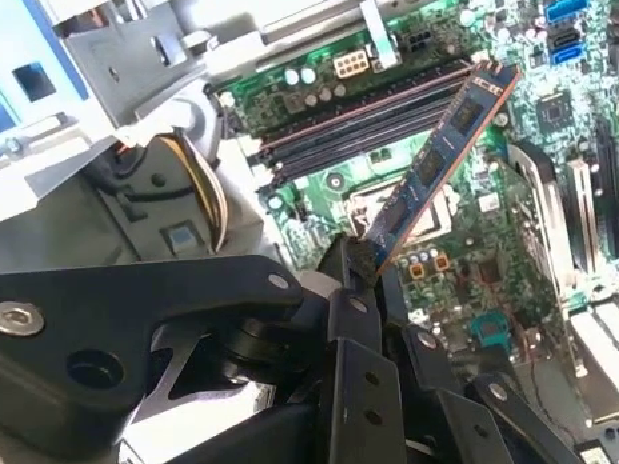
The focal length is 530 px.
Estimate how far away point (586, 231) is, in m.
0.364
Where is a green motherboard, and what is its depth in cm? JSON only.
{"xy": [504, 284], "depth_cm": 40.2}
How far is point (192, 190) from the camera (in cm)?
36.5
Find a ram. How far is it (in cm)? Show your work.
Position in the image: (444, 152)
Opposite edges: (372, 247), (503, 65)
Size in pixels = √((503 - 372)² + (247 - 65)²) = 224 px
Real size ≈ 6.1 cm
Depth = focal length · real size / size in pixels = 530 · 6.1 / 224 = 14.4 cm
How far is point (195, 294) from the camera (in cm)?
9.4
